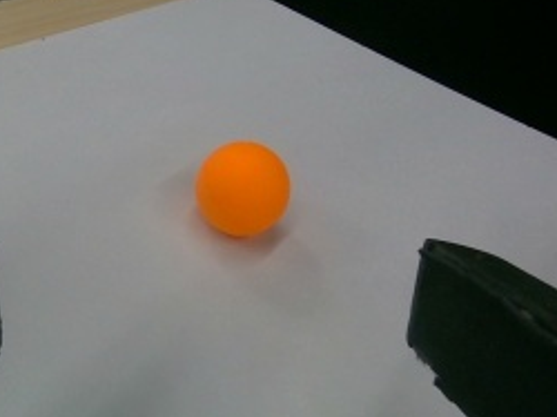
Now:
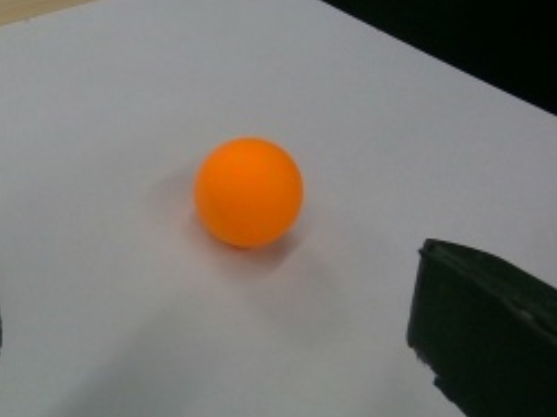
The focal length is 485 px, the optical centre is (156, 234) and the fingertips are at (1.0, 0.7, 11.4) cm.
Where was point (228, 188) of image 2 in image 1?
[225, 185]
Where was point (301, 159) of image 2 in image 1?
[289, 160]
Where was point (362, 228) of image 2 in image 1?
[346, 221]
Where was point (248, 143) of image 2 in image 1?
[242, 146]
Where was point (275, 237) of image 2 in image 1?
[266, 227]
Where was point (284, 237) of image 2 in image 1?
[274, 228]
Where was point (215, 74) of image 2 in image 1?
[212, 87]
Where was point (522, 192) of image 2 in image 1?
[495, 193]
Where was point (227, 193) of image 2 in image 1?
[224, 190]
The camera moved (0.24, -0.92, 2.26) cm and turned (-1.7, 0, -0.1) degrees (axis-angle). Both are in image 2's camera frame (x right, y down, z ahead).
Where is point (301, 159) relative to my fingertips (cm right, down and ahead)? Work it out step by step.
Same point in image 1: (289, 160)
Lens distortion: small, but the parallax is too slight for a reliable depth
Depth by eye ≈ 23.1 cm
Right of the camera = (x - centre x) * depth / focal length = (301 - 156) * 23.1 / 485 = 6.9 cm
Down from the camera = (y - centre y) * depth / focal length = (159 - 234) * 23.1 / 485 = -3.6 cm
From the fingertips = (right, down, depth) - fingertips = (6.9, -3.6, 23.1) - (1.0, 0.7, 11.4) = (5.9, -4.3, 11.7) cm
Is that point where the fingertips would close? no
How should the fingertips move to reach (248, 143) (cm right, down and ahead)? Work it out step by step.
Same point in image 1: (242, 146)
Lens distortion: small
With the camera's turn undone = (242, 146) rotated by (1.7, 0, 0.1) degrees = (243, 131)
Parallax in y = 131 - 143 = -12 px
Pixels from centre = 131 - 234 = -103 px
Depth = (focal length * move down - pixels from centre * move ahead) / parallax = (485 * (-0.92) - (-103) * 2.26) / (-12) = (-446.2 - (-232.78)) / (-12) = -213.42 / (-12) = 17.8 cm
Right of the camera = (x - centre x) * depth / focal length = (248 - 156) * 17.8 / 485 = 3.4 cm
Down from the camera = (y - centre y) * depth / focal length = (143 - 234) * 17.8 / 485 = -3.3 cm
From the fingertips = (right, down, depth) - fingertips = (3.4, -3.3, 17.8) - (1.0, 0.7, 11.4) = (2.4, -4.0, 6.4) cm
Is that point where the fingertips would close? no
